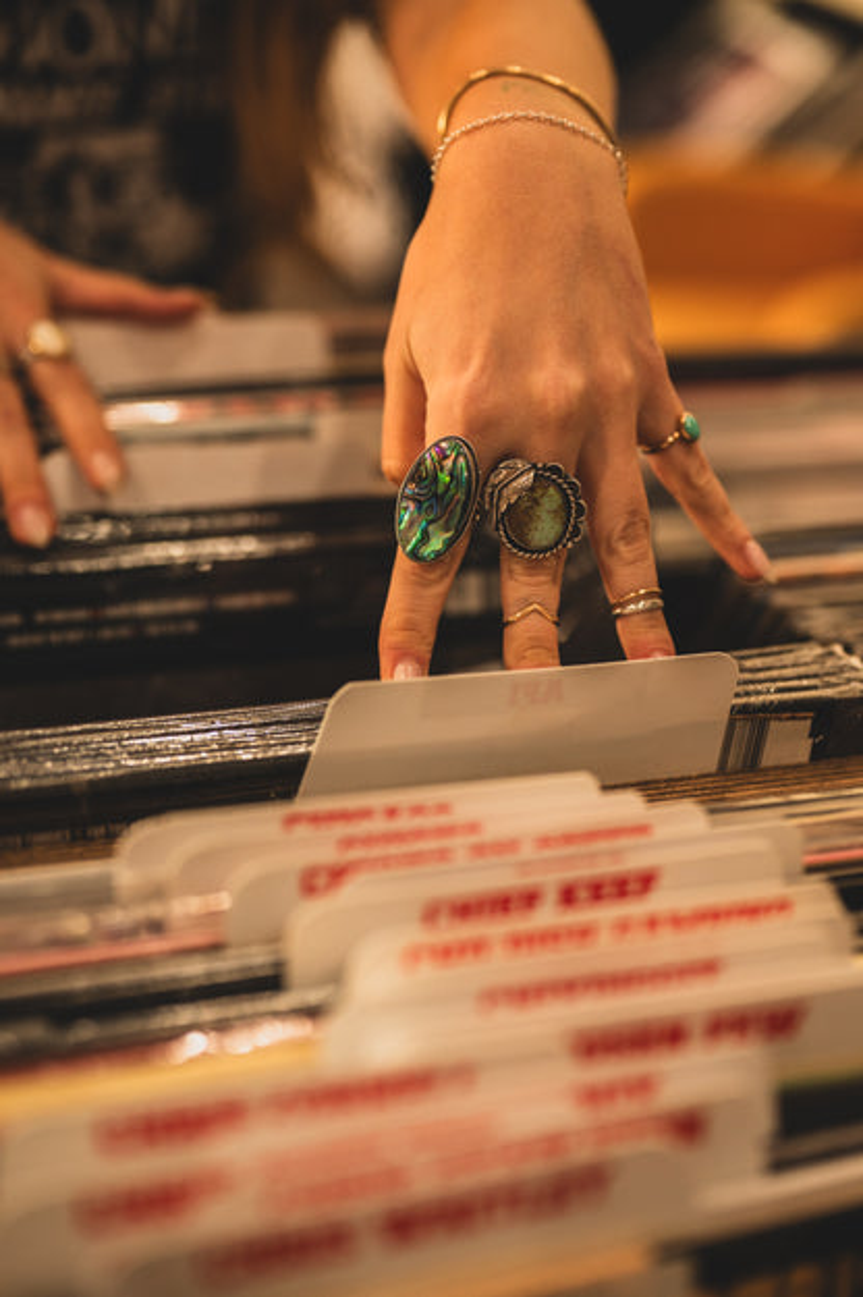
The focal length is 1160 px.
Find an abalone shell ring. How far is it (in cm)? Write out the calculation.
Pixel: (436, 499)
Endpoints: (415, 561), (459, 438)
Apparent size = sqrt((459 - 415)^2 + (561 - 438)^2) = 131 px
Real size ≈ 3.6 cm
Depth = focal length * real size / apparent size = 1160 * 3.6 / 131 = 31.9 cm
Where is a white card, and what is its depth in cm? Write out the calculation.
Pixel: (525, 725)
Endpoints: (314, 750), (729, 704)
Apparent size = sqrt((729 - 314)^2 + (750 - 704)^2) = 418 px
Real size ≈ 10.3 cm
Depth = focal length * real size / apparent size = 1160 * 10.3 / 418 = 28.6 cm
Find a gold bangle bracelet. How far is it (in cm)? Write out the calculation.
Pixel: (525, 77)
Endpoints: (457, 90), (600, 108)
Apparent size = sqrt((600 - 457)^2 + (108 - 90)^2) = 144 px
Real size ≈ 4.7 cm
Depth = focal length * real size / apparent size = 1160 * 4.7 / 144 = 37.9 cm
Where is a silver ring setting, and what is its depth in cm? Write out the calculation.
Pixel: (534, 507)
Endpoints: (492, 470), (573, 544)
Apparent size = sqrt((573 - 492)^2 + (544 - 470)^2) = 110 px
Real size ≈ 3.1 cm
Depth = focal length * real size / apparent size = 1160 * 3.1 / 110 = 32.7 cm
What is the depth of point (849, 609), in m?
0.356
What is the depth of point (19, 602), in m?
0.346
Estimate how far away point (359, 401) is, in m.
0.428
